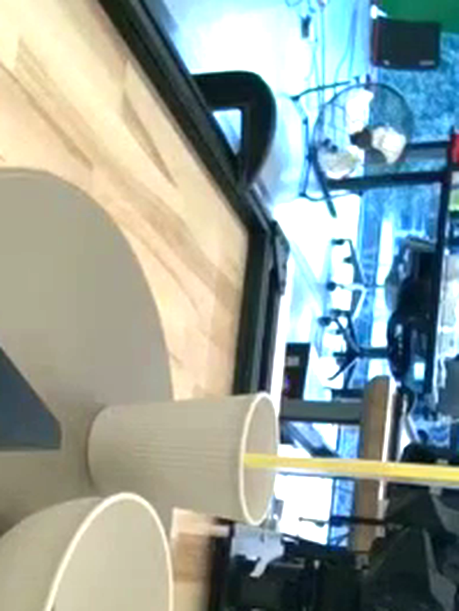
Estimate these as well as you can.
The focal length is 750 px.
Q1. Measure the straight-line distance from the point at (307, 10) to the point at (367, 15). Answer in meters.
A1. 0.64 m

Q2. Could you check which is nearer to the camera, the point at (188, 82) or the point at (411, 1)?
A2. The point at (188, 82)

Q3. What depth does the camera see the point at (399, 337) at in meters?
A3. 4.41 m

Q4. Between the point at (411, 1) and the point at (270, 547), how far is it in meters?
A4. 4.77 m

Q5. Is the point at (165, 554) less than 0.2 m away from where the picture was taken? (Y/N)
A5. N

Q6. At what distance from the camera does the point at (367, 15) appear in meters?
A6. 5.10 m

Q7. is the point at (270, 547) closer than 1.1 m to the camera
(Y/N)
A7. Y

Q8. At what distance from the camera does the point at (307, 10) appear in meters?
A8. 4.61 m

